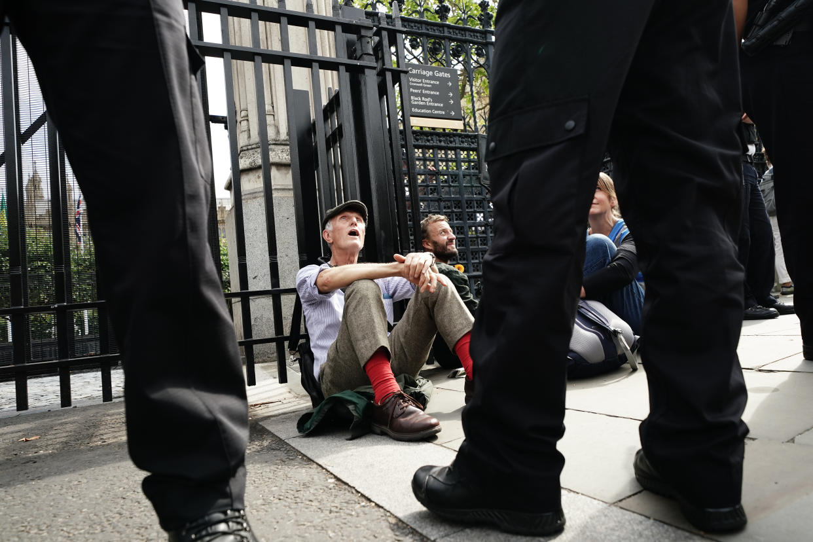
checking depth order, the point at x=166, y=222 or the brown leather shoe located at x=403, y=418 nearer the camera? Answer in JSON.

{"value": "point at x=166, y=222"}

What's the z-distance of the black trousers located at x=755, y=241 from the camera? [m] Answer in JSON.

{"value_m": 3.85}

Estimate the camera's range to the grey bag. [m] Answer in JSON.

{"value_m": 2.70}

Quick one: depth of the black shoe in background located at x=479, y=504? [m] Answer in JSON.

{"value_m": 1.41}

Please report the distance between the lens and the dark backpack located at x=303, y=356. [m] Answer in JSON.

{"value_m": 2.78}

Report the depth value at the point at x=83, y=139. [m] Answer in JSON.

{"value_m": 1.33}

